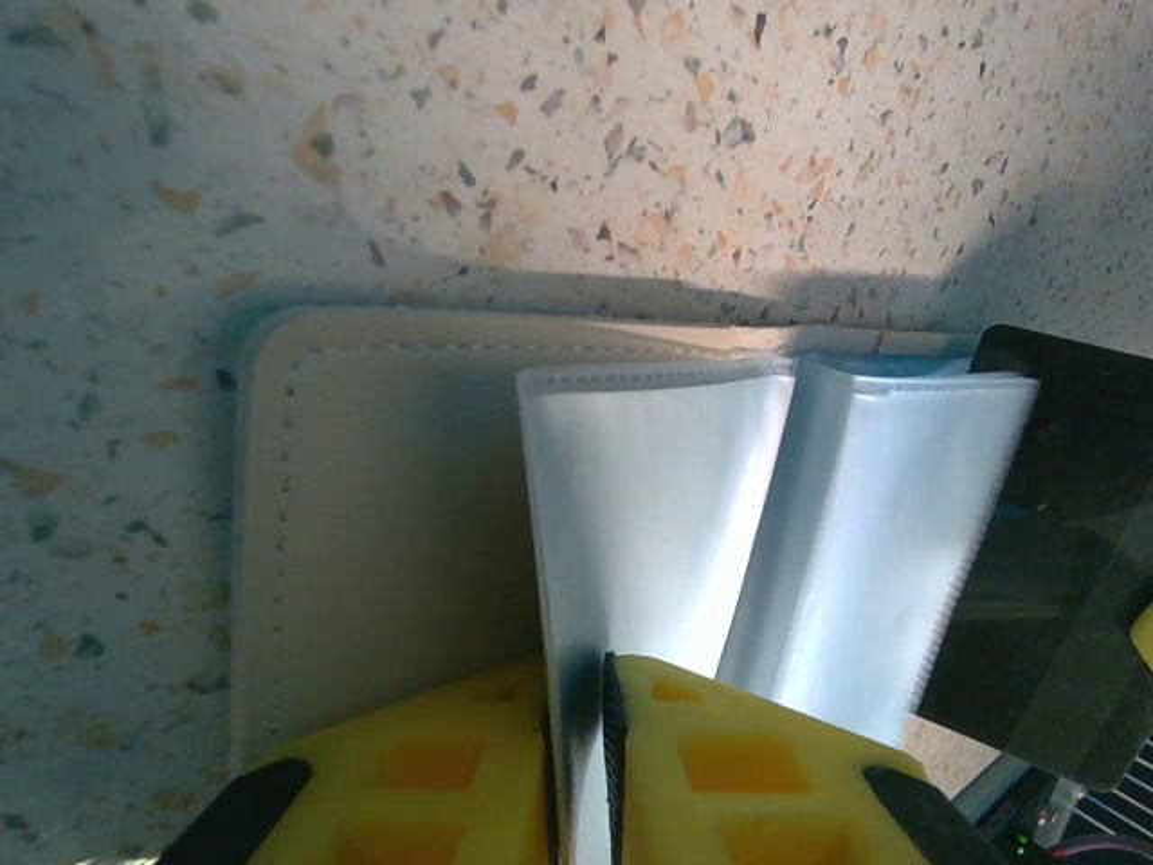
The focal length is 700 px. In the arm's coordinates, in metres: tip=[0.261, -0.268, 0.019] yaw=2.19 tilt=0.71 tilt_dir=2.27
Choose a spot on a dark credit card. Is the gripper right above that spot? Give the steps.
Dark credit card: at (1072, 523)
Going straight down, the gripper lands at: (585, 689)
Error right in the picture ≈ 0.096 m
Error up in the picture ≈ 0.000 m
Picture right, in the arm's axes = (cos(yaw), sin(yaw)) = (cos(2.19), sin(2.19)) = (-0.580, 0.814)
Picture up, in the arm's axes = (-sin(yaw), cos(yaw)) = (-0.814, -0.580)
Move = error right × picture right + error up × picture up = 0.096 × (-0.580, 0.814) + 0.000 × (-0.814, -0.580) = (-0.056, 0.078) m
Goal = tip + move = (0.261, -0.268) + (-0.056, 0.078) = (0.205, -0.190) m
Distance to move = √((-0.056)² + 0.078²) = 0.096 m
Lined up (within 0.02 m)? 0.096 ≥ 0.02, so no
